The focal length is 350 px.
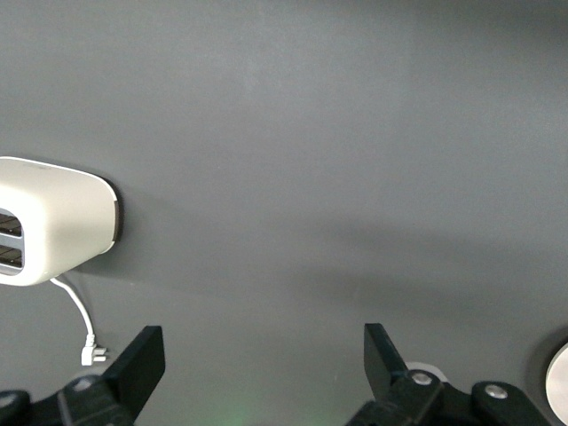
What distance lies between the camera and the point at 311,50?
1.555ft

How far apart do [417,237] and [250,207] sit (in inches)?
10.23

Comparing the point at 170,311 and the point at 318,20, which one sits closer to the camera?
the point at 318,20

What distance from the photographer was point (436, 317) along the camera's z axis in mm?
549

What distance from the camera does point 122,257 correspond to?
589mm

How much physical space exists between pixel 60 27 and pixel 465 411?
65.5 cm

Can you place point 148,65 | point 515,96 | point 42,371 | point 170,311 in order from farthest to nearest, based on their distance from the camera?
point 42,371
point 170,311
point 148,65
point 515,96

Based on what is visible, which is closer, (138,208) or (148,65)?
(148,65)

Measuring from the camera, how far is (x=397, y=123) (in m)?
0.484

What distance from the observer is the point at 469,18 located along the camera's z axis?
0.443 metres

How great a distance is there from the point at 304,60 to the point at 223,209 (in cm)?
25.0

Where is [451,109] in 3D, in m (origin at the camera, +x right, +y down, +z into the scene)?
(0.227, -0.148, 0.472)

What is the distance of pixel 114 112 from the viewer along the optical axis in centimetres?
52.7

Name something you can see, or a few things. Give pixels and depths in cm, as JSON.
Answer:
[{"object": "white toaster", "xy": [54, 232], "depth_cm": 43.0}]

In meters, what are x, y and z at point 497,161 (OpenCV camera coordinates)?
(0.297, -0.079, 0.481)

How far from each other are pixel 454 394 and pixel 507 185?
47.4 cm

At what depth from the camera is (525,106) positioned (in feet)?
1.511

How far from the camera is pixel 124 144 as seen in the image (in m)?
0.538
